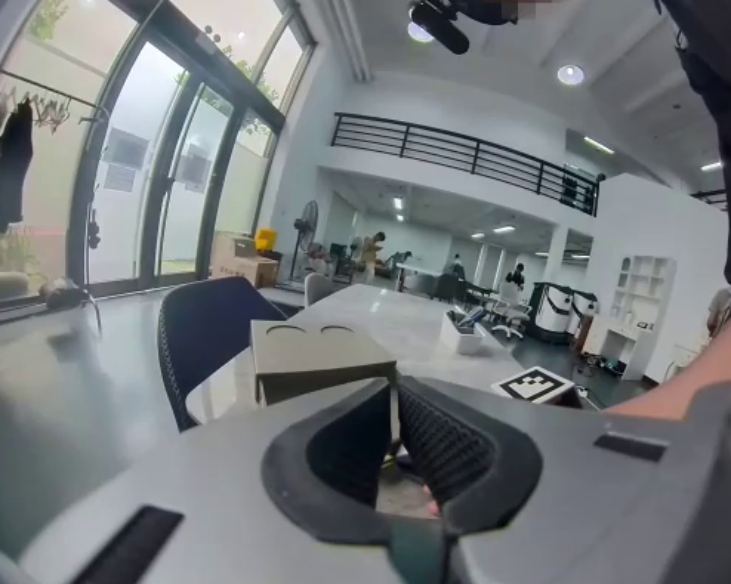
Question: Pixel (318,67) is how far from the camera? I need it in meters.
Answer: 2.7 metres, roughly.

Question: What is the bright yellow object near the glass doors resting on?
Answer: It is resting on a cardboard box.

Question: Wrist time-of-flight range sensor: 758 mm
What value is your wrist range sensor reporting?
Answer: 758 mm

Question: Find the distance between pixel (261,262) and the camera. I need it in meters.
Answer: 2.6 metres or so.

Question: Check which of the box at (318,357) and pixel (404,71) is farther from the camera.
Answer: Pixel (404,71), I'd say.

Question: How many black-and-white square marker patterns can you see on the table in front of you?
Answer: There is one black-and-white square marker pattern on the table.

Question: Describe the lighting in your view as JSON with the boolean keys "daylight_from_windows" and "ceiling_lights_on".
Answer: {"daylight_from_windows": true, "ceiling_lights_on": true}

